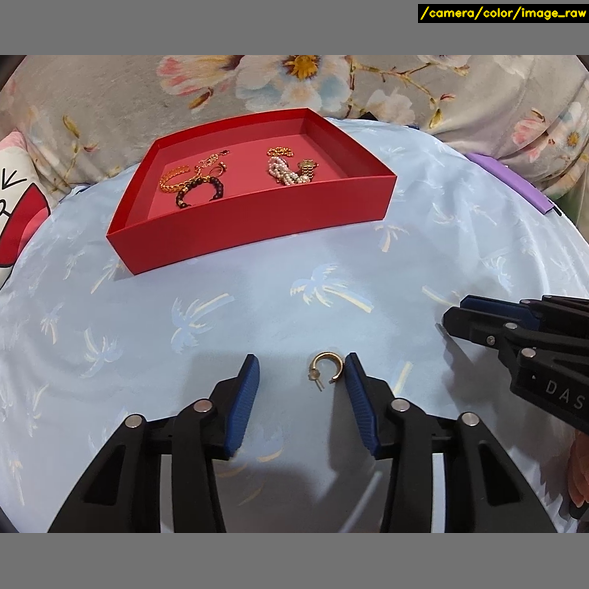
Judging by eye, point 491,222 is 22.8 cm from the camera.
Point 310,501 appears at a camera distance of 8.0 cm.
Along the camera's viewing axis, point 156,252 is 17.1 cm out.
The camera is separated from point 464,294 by 15.5 cm.
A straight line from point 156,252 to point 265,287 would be 9.6 cm long.
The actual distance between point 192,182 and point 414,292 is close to 26.4 cm.
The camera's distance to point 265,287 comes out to 16.6 cm.
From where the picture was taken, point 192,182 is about 25.2 cm away.
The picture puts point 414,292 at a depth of 15.8 cm.
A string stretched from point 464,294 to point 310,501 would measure 17.3 cm.
